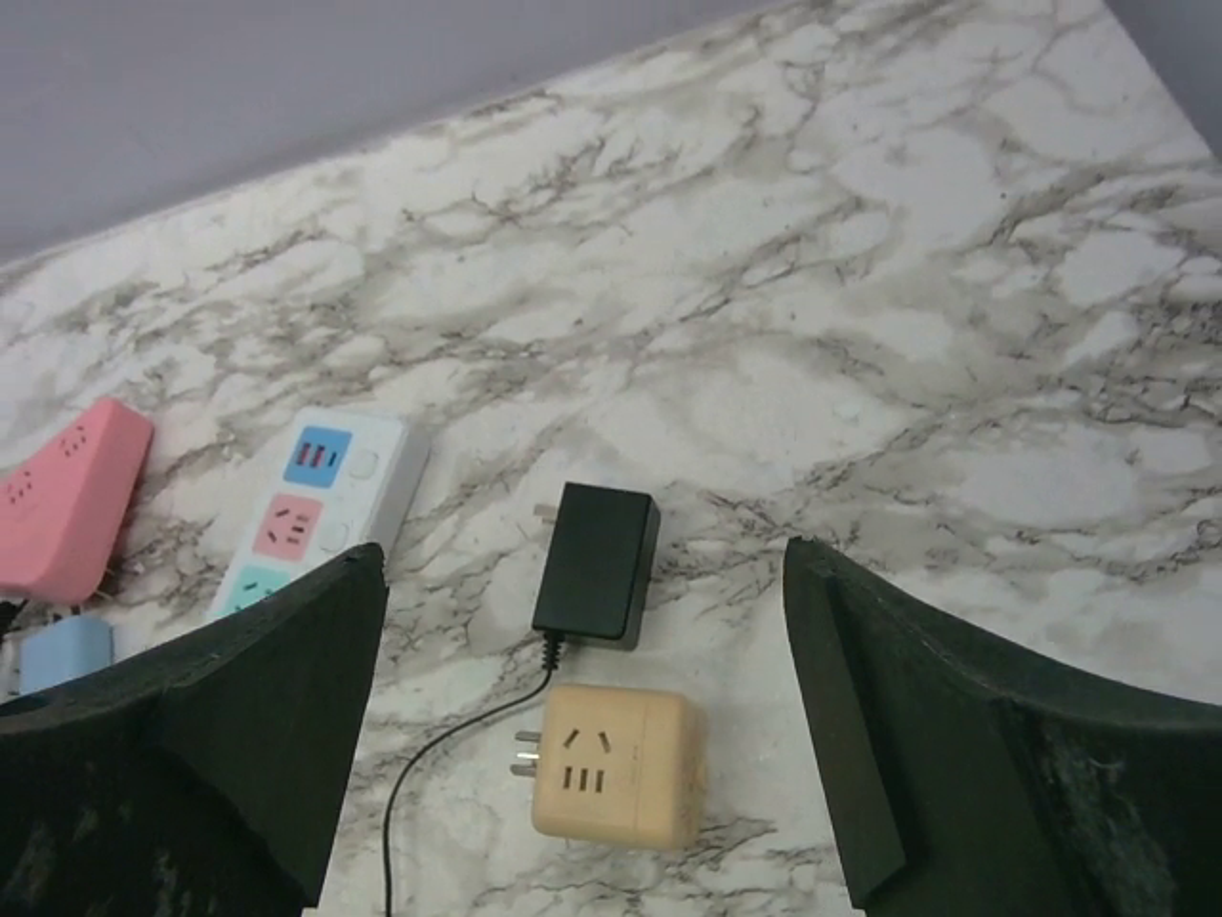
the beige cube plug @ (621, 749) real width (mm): 67
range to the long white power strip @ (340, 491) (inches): 15.8
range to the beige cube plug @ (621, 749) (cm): 28.4
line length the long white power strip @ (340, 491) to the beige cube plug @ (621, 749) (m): 0.212
